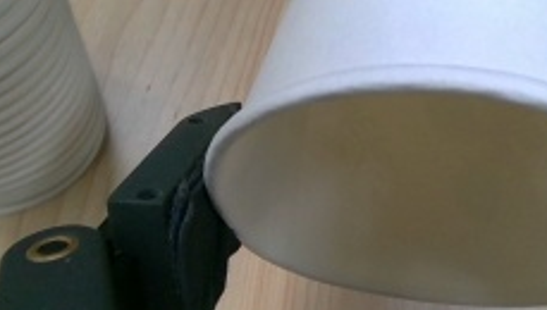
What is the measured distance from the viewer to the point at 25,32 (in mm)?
141

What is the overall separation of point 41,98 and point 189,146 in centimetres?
10.0

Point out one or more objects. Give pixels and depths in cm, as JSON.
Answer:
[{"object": "flowered cup", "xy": [455, 84], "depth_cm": 5.0}]

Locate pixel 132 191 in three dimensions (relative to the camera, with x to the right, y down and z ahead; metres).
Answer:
(-0.018, 0.005, 0.071)

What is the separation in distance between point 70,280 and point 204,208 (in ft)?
0.066

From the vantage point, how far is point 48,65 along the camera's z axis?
0.515 ft

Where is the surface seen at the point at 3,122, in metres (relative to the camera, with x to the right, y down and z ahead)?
(-0.074, -0.009, 0.157)

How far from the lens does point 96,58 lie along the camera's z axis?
233 millimetres

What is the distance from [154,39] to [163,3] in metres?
0.021

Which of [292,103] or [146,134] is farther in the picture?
[146,134]

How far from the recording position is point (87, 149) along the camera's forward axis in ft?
0.662

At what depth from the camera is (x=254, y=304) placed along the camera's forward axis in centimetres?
19.0

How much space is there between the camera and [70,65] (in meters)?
0.170

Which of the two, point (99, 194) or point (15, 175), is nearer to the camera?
point (15, 175)

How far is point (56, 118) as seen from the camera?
0.174m

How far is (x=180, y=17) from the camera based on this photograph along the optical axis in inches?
9.72

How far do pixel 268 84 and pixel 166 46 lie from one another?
18.7 centimetres

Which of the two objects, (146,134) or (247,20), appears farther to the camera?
(247,20)
